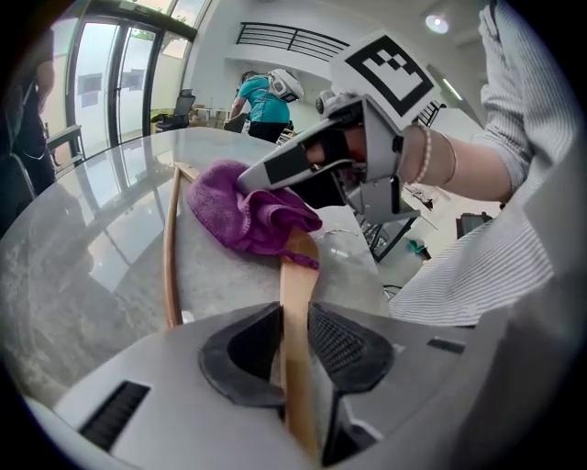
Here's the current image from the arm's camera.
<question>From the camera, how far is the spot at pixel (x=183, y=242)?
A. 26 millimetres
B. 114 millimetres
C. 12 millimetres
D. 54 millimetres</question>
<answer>B.</answer>
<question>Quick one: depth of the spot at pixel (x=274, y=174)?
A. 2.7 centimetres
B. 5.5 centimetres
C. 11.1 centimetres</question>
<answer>C.</answer>
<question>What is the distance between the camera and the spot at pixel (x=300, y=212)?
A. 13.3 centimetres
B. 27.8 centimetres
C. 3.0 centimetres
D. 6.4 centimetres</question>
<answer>A.</answer>
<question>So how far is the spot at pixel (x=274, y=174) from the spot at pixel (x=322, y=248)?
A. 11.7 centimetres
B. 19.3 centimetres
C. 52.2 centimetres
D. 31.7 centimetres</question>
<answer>A.</answer>
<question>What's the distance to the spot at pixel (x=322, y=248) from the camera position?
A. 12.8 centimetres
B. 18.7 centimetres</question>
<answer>B.</answer>
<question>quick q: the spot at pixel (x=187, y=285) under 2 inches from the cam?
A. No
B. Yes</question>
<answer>A.</answer>
